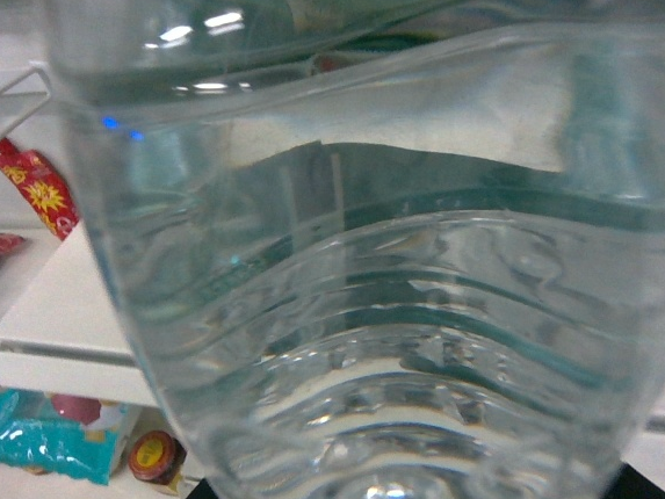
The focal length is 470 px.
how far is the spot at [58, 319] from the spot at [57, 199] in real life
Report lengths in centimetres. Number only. 47.1
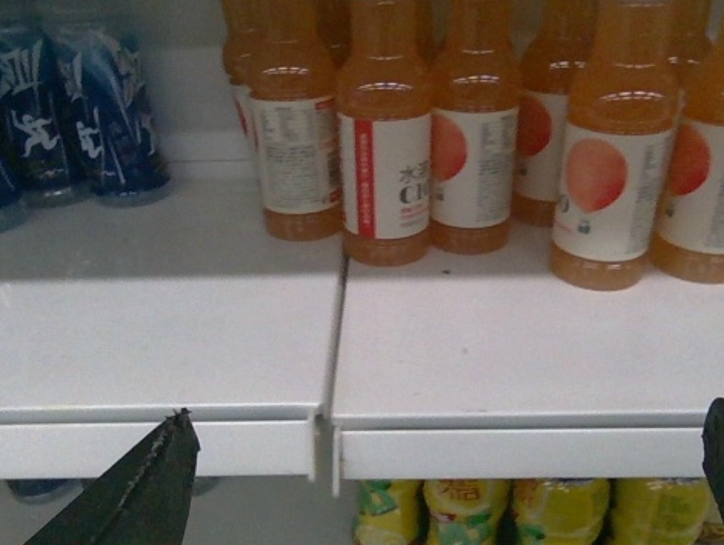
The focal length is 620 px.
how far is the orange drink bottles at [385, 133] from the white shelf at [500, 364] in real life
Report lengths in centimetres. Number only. 16.0
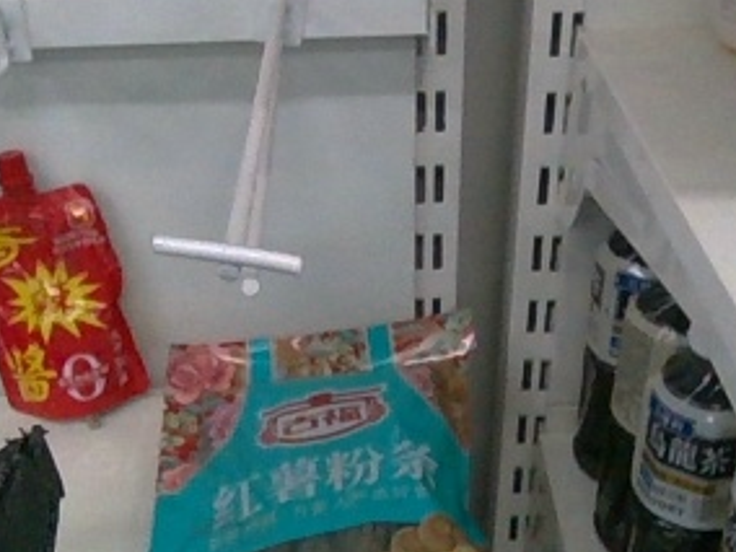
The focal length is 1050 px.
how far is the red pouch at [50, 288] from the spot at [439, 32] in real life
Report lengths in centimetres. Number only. 28.1
